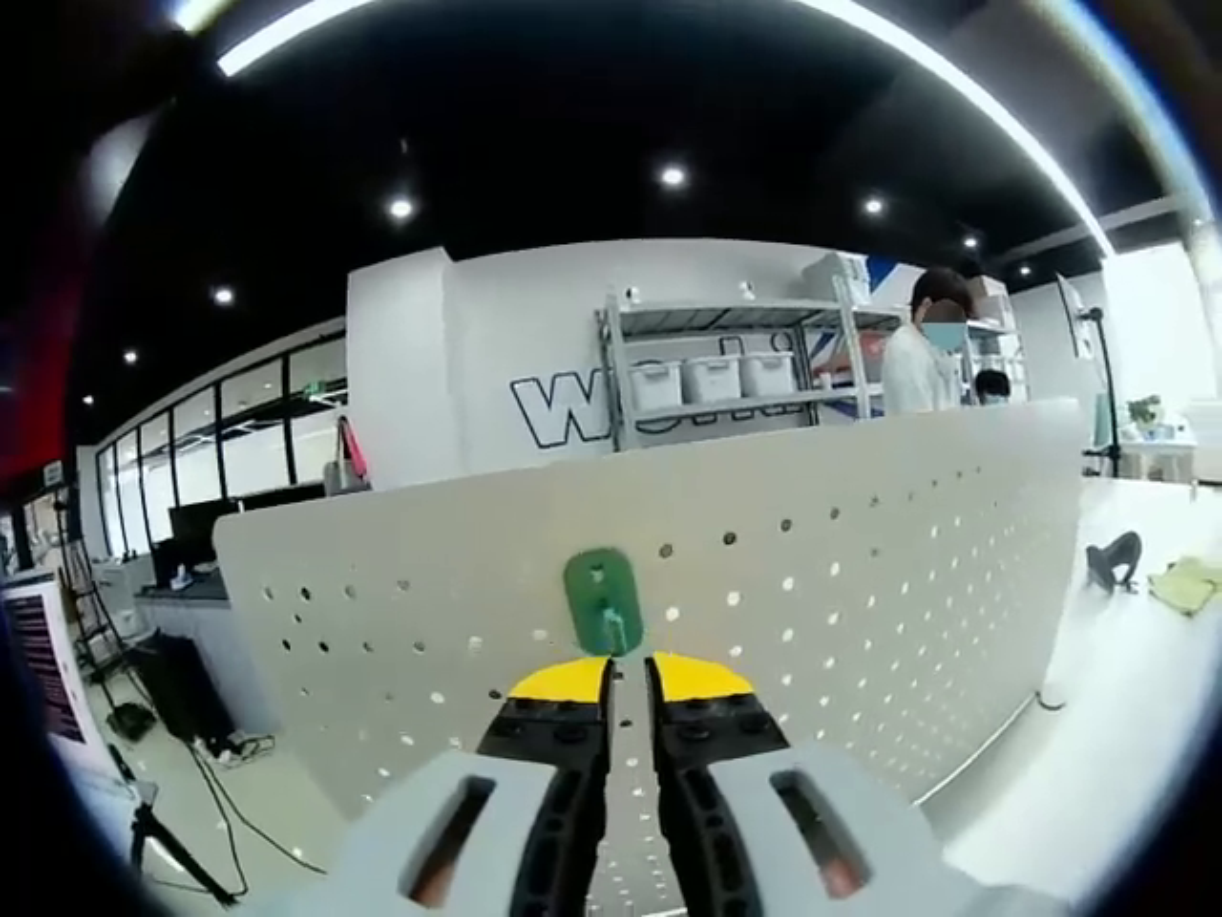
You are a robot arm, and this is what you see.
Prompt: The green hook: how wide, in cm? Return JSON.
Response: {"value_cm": 2.7}

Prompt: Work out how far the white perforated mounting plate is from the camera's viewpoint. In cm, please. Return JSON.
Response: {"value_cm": 16.3}

